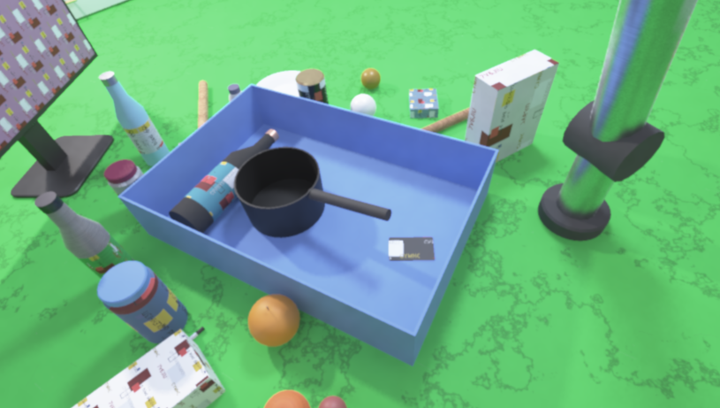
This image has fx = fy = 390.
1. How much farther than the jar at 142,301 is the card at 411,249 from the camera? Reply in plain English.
The card at 411,249 is 171 mm farther back.
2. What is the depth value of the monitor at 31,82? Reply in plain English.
Its depth is about 896 mm.
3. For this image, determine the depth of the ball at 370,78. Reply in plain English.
Somewhere near 1068 mm.
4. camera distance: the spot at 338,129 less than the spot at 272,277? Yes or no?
no
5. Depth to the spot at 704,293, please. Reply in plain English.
About 653 mm from the camera.
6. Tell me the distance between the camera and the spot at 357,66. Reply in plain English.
1195 mm, roughly.
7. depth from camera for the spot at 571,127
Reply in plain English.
631 mm or so.
